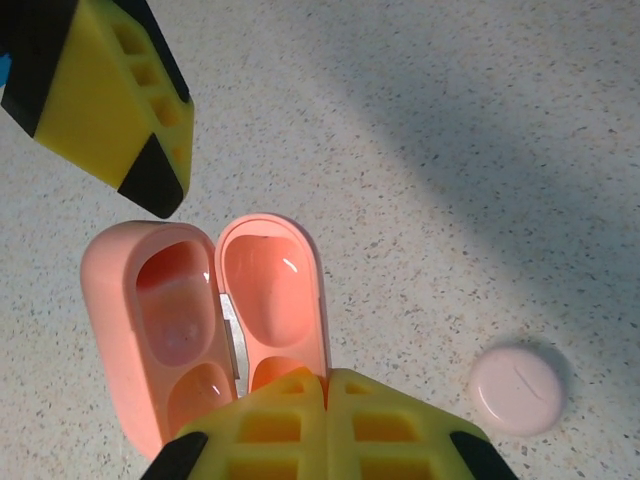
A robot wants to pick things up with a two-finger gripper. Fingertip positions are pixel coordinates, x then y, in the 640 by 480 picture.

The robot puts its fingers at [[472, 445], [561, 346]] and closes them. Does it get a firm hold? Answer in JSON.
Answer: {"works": true}

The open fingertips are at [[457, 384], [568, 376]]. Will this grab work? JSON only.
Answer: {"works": true}

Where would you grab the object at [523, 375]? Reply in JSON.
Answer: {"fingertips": [[496, 329], [529, 457]]}

